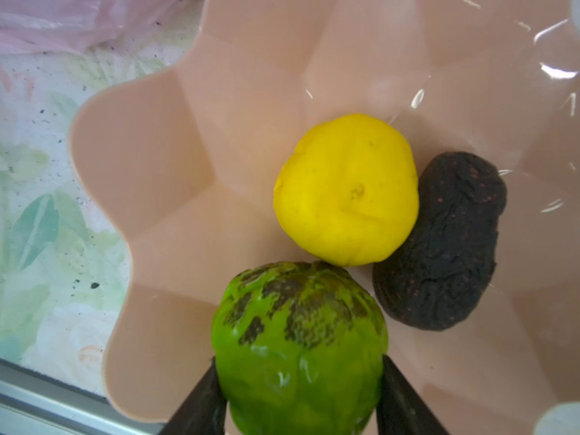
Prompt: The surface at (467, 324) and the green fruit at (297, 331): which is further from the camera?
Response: The surface at (467, 324).

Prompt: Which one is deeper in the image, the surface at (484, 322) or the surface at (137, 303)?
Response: The surface at (484, 322).

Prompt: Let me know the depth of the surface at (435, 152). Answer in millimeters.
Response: 136 millimeters.

